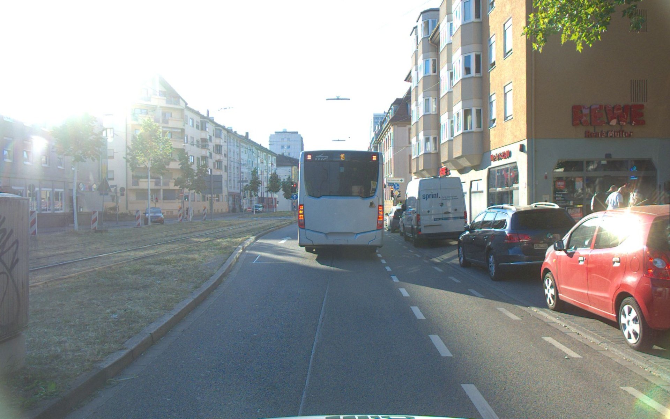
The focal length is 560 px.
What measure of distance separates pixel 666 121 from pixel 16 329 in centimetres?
2538

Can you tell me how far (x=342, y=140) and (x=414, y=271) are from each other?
51932mm

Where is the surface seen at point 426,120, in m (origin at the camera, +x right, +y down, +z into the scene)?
(6.51, -6.17, 42.65)

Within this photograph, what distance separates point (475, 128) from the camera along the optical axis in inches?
1184

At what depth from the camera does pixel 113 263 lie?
1521cm

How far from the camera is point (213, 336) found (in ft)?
22.5

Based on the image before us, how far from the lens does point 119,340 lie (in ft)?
19.5

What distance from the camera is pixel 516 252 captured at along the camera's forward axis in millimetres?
10984

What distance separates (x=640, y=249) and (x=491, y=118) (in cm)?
2365

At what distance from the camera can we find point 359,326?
7351 millimetres

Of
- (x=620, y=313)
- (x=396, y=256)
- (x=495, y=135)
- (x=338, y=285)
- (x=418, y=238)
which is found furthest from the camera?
(x=495, y=135)

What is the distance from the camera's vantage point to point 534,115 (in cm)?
2334

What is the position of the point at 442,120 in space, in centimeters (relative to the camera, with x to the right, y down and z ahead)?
(645, -514, 3568)

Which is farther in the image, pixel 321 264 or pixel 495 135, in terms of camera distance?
pixel 495 135

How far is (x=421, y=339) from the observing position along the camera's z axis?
6668 mm

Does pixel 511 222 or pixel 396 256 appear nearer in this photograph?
pixel 511 222

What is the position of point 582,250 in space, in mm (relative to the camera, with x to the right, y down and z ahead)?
(3196, 554, 7434)

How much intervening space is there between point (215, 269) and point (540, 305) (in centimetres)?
743

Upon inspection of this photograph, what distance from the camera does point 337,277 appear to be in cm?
1254

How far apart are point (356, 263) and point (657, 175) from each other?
15.3 metres

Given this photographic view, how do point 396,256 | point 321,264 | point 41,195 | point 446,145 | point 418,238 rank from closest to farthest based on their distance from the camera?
point 321,264 → point 396,256 → point 418,238 → point 446,145 → point 41,195

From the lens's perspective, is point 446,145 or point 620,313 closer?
point 620,313

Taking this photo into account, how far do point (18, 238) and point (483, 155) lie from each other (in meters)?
27.7
